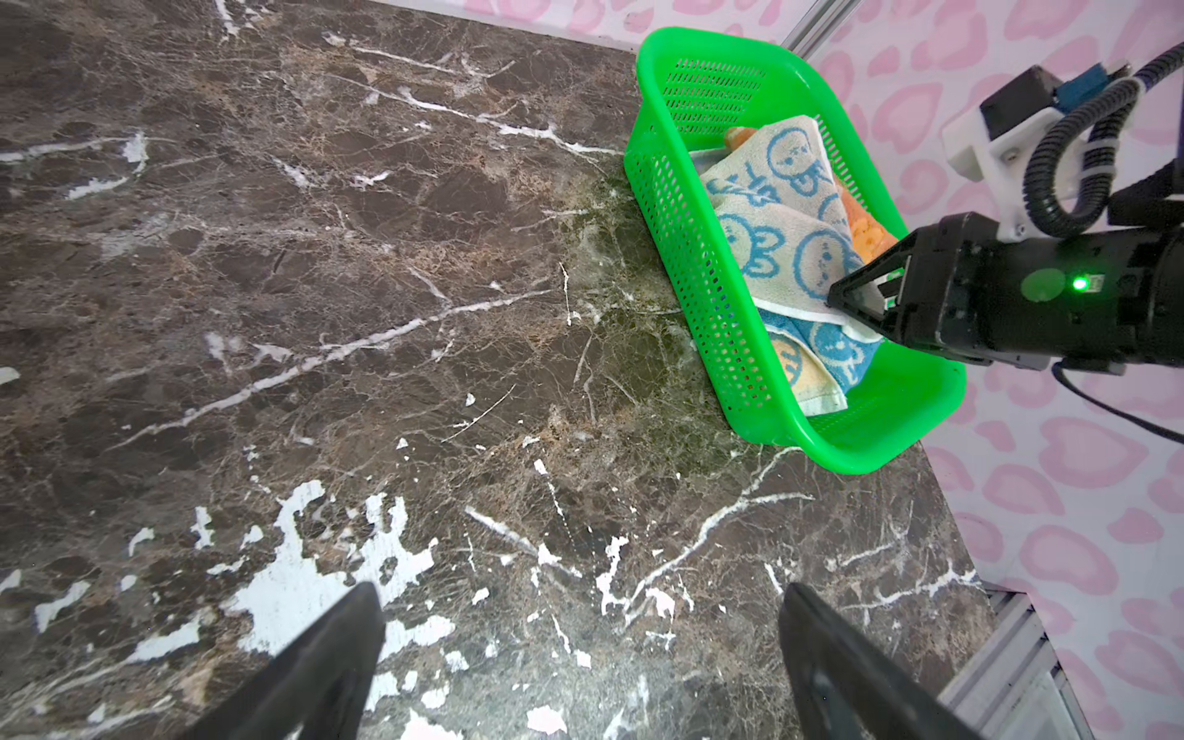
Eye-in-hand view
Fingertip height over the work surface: 0.20m
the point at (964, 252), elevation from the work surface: 0.20m
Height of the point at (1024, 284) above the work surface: 0.22m
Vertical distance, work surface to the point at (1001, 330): 0.20m
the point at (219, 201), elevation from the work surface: 0.00m
